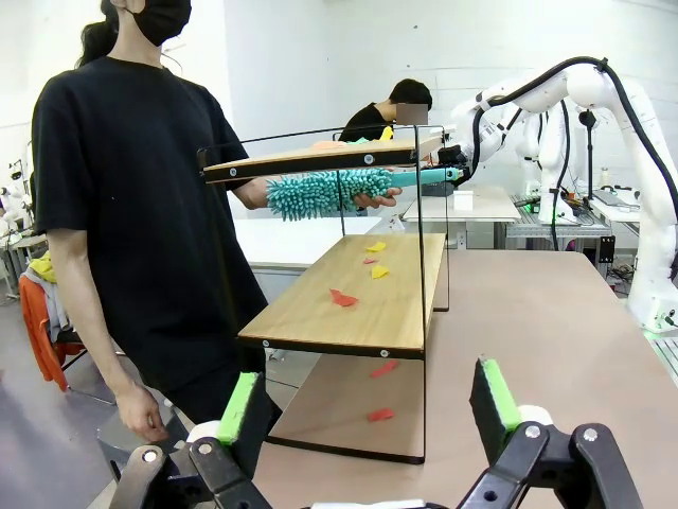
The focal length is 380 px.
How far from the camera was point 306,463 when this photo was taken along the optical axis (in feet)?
1.348

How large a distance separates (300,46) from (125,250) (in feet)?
8.862

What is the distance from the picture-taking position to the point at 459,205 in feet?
6.531

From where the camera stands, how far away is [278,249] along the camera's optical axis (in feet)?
4.214

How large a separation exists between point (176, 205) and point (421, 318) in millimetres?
431

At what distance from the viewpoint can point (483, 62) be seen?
3.017m

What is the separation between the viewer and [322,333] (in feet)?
1.268

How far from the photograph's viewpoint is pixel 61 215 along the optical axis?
0.452 m

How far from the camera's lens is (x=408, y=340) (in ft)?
1.166

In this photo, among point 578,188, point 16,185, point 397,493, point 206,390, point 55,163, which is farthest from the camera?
point 16,185

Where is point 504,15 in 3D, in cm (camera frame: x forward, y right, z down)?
(278.1, 150.8, -225.4)

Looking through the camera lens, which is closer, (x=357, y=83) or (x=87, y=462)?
(x=87, y=462)

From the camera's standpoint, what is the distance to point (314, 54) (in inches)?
115.53

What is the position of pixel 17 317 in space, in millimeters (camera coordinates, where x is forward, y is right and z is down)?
(3014, -3463, 607)

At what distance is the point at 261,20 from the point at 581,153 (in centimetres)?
246.1

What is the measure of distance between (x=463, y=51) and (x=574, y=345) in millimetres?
3300

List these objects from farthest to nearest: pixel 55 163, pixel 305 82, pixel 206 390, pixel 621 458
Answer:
pixel 305 82
pixel 206 390
pixel 55 163
pixel 621 458

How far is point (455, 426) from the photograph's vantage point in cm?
44.2

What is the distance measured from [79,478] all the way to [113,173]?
5.339ft

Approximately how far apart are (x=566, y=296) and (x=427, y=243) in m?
0.374

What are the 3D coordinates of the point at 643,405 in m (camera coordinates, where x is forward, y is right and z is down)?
(0.387, 0.425, 0.203)

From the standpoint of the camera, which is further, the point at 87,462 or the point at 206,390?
the point at 87,462

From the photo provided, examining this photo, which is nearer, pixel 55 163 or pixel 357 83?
pixel 55 163
